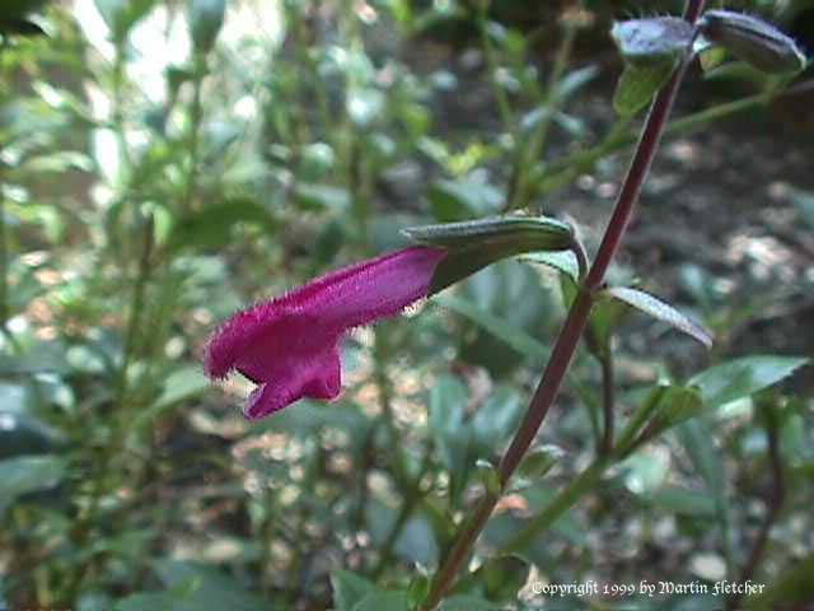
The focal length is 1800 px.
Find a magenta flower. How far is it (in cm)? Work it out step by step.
Location: (314, 329)
Opposite edges: (213, 377), (441, 250)
Size in the image = sqrt((441 - 213)^2 + (377 - 250)^2) = 261 px
True size ≈ 2.5 cm
Depth = focal length * true size / size in the image = 1800 * 2.5 / 261 = 17.2 cm
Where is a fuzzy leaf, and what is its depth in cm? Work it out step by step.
Location: (662, 312)
Opposite edges: (606, 289), (711, 337)
Size in the image = sqrt((711 - 606)^2 + (337 - 289)^2) = 115 px
True size ≈ 1.1 cm
Depth = focal length * true size / size in the image = 1800 * 1.1 / 115 = 17.2 cm
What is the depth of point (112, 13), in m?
0.25
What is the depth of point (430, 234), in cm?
16.5
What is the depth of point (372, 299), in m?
0.17
